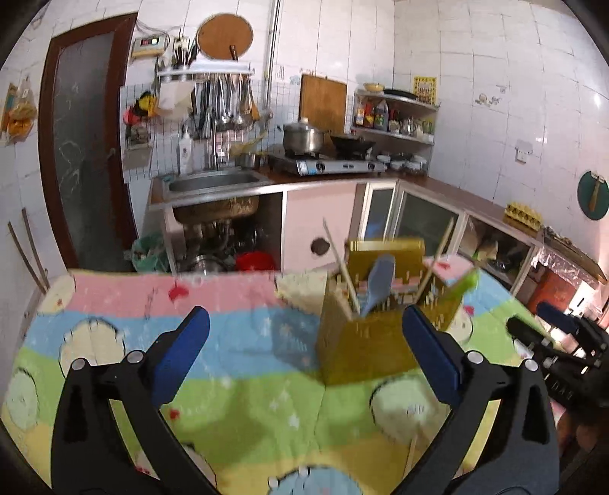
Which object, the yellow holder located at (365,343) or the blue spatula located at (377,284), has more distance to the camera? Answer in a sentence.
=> The blue spatula is deeper.
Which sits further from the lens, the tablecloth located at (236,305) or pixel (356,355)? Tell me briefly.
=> Looks like the tablecloth located at (236,305).
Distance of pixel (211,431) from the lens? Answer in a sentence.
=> The depth is 182 millimeters.
